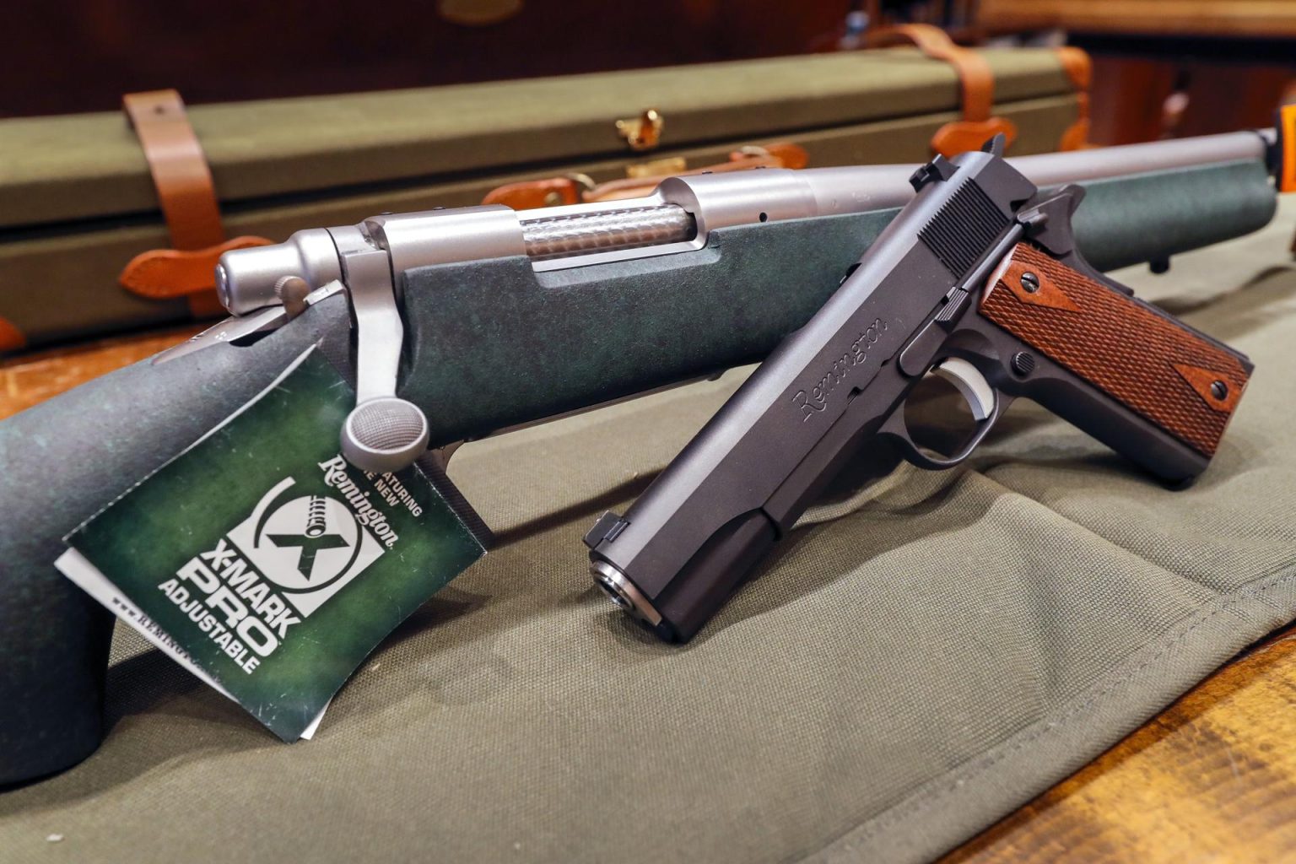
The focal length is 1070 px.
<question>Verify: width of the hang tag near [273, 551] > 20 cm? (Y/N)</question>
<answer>N.</answer>
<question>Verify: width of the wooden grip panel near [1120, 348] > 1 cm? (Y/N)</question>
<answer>Y.</answer>
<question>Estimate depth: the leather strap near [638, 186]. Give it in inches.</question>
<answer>21.7 in.</answer>
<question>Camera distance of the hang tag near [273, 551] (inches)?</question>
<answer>12.0 in.</answer>
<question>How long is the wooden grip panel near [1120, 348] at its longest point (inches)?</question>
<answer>3.9 in.</answer>
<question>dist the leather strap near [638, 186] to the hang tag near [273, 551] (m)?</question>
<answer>0.309 m.</answer>
